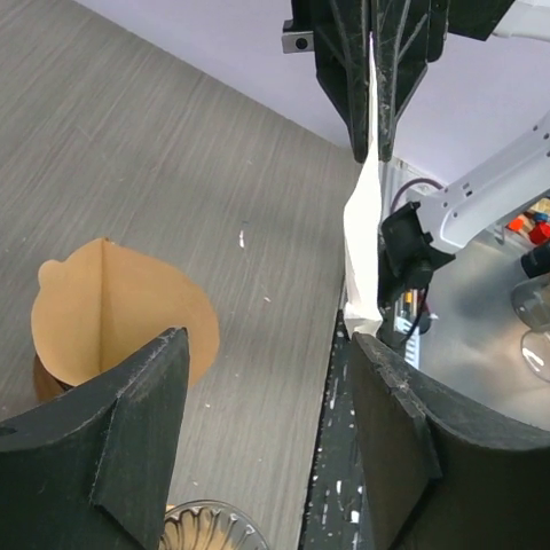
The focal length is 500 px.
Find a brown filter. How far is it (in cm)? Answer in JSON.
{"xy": [115, 297], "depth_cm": 32.6}
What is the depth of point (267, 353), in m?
0.580
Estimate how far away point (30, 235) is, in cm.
52.6
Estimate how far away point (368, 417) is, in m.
0.115
